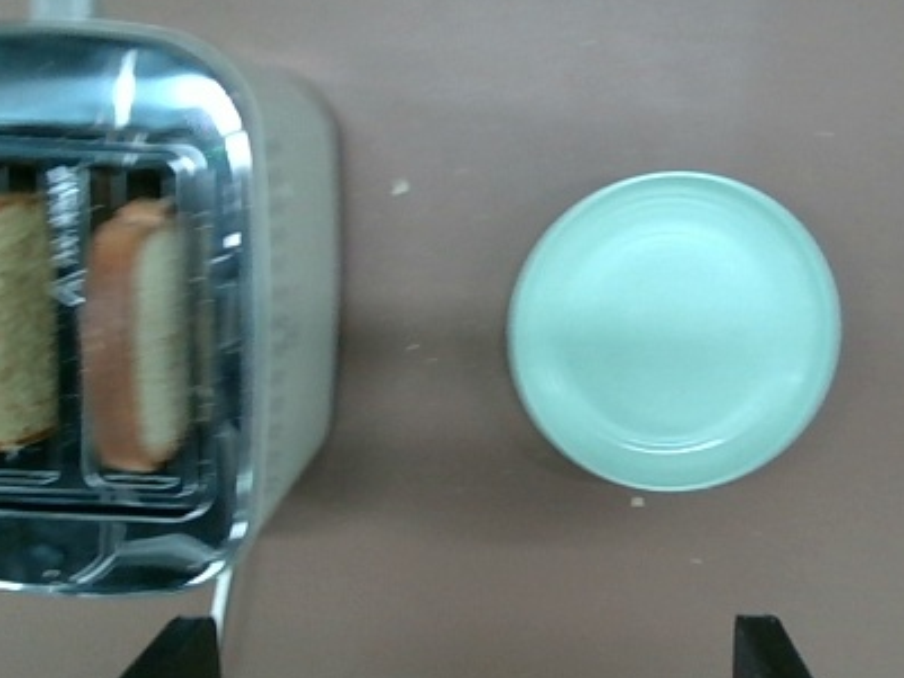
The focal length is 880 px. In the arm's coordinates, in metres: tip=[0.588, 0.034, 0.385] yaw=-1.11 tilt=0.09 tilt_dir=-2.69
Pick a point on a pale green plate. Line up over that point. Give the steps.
Pale green plate: pixel (677, 329)
Going straight down, the gripper lands at: (518, 296)
Gap right in the image ≈ 0.100 m
Gap up in the image ≈ -0.025 m
Image right, in the arm's axes = (cos(yaw), sin(yaw)) = (cos(-1.11), sin(-1.11)) = (0.445, -0.896)
Image up, in the arm's axes = (-sin(yaw), cos(yaw)) = (0.896, 0.445)
Move = gap right × image right + gap up × image up = 0.100 × (0.445, -0.896) + (-0.025) × (0.896, 0.445) = (0.022, -0.101) m
New position = tip + move = (0.588, 0.034) + (0.022, -0.101) = (0.610, -0.067) m
Distance to move = √(0.022² + (-0.101)²) = 0.103 m
Lined up before the move (within 0.02 m)? 0.103 ≥ 0.02, so no
